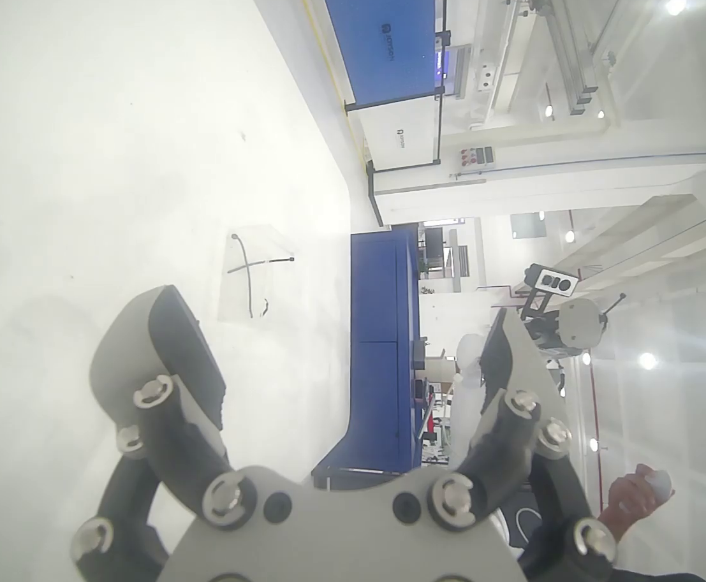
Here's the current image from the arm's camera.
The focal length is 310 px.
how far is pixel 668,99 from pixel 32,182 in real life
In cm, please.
It's about 584.4 cm.
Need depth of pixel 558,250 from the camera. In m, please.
6.290 m from the camera.
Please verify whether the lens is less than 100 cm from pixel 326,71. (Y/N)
N
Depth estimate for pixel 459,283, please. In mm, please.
About 7163 mm from the camera.
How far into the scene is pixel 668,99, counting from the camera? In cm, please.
It's about 353.3 cm away.
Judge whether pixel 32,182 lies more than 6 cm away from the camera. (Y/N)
Y
